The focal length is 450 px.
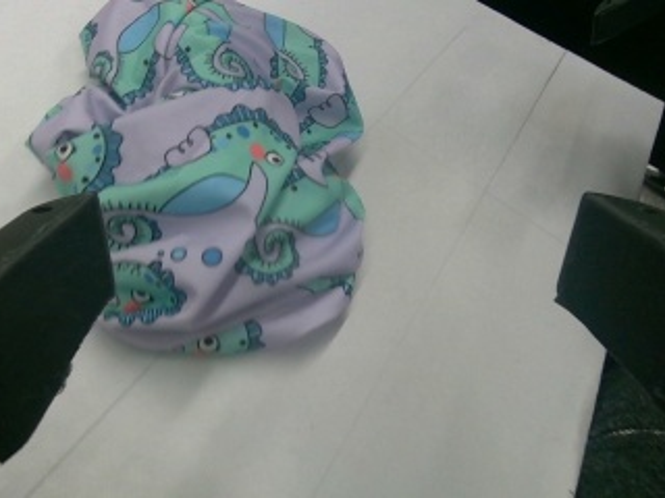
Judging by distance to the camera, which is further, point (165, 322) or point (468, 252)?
point (468, 252)

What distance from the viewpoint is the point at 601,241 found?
3.23 inches

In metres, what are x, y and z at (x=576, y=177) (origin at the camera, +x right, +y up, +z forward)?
(0.190, 0.056, 0.361)

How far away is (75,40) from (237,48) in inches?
5.16

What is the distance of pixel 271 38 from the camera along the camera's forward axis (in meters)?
0.282

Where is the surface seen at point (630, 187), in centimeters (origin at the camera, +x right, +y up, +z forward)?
(23.9, 4.9, 37.4)

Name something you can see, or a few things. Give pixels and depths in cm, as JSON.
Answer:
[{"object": "cloth", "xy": [210, 177], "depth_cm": 17.9}, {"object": "pale grey table cover", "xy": [447, 343], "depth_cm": 24.7}]

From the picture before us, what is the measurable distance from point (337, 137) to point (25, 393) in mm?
218

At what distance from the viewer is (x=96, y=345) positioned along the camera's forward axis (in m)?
0.189

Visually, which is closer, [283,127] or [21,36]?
[283,127]

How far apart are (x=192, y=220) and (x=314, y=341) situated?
0.087 m

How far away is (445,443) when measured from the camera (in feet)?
0.712

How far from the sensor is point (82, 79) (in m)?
0.270

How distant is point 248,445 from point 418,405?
85mm

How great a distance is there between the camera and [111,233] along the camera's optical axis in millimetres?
181

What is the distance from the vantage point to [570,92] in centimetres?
42.6

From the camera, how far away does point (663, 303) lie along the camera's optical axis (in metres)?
0.070

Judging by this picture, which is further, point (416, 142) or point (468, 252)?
point (416, 142)
